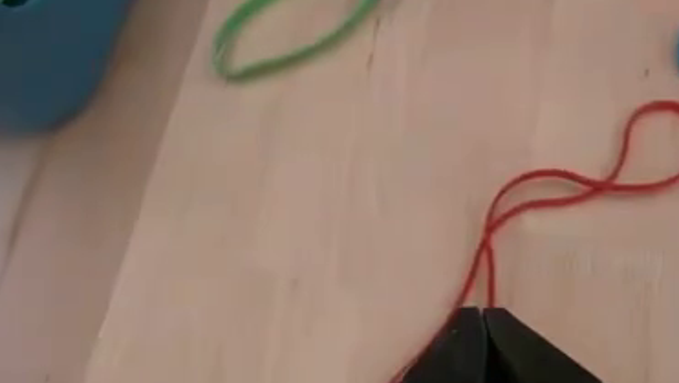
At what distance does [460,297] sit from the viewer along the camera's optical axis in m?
0.193

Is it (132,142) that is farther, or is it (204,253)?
(132,142)

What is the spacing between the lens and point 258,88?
24.2 centimetres

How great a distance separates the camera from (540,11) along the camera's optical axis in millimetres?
225

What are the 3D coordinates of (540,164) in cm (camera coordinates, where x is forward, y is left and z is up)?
(20.3, -7.1, 1.0)

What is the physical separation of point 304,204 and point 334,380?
6.4 cm

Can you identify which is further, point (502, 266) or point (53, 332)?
point (53, 332)

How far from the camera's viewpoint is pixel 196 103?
0.806 feet

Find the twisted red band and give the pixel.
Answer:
(577,180)

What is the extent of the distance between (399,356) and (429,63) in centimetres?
11.1

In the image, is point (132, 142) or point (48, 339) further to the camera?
point (132, 142)

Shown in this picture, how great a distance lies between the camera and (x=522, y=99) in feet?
0.701

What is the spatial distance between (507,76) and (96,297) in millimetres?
172

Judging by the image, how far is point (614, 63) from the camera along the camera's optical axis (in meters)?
0.211

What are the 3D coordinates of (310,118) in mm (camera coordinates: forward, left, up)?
(231, 10, 28)

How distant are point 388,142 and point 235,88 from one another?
0.222 feet

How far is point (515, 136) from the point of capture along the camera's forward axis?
0.686 ft

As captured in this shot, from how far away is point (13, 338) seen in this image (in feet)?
0.744
